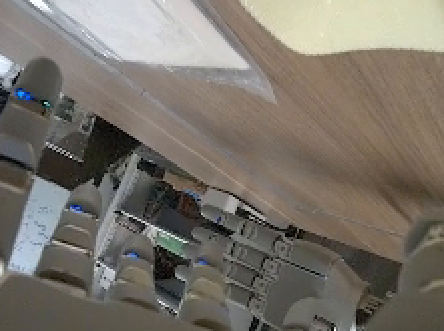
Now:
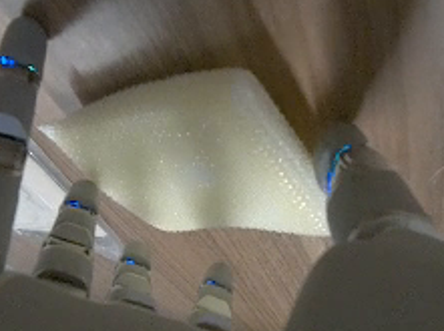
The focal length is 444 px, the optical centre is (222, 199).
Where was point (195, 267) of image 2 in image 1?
[334, 97]
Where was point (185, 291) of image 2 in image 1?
[324, 126]
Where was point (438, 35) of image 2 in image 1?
out of view
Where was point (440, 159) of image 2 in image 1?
out of view
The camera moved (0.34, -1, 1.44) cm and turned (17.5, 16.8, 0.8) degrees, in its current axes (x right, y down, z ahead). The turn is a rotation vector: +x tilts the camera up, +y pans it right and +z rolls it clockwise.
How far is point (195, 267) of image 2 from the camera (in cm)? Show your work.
Same point in image 1: (334, 97)
Lens distortion: small, but non-square pixels can throw off triangulation
Estimated depth: about 30.0 cm
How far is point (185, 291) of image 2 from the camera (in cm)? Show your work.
Same point in image 1: (324, 126)
Lens distortion: small, but non-square pixels can throw off triangulation
Estimated depth: about 34.8 cm
